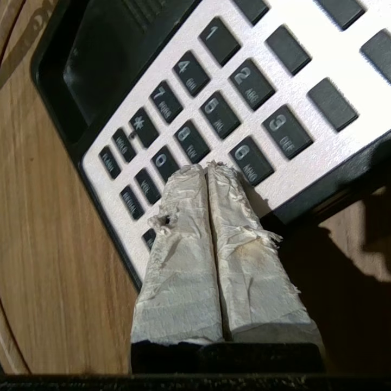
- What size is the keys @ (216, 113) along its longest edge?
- 16 mm
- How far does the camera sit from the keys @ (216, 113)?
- 132 mm
